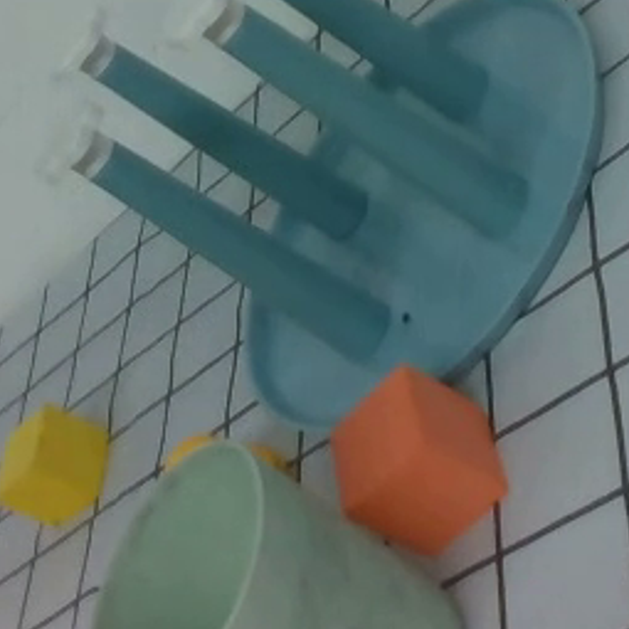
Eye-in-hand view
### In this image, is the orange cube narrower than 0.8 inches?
nope

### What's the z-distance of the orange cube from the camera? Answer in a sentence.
The distance from the camera to the orange cube is 16.0 inches.

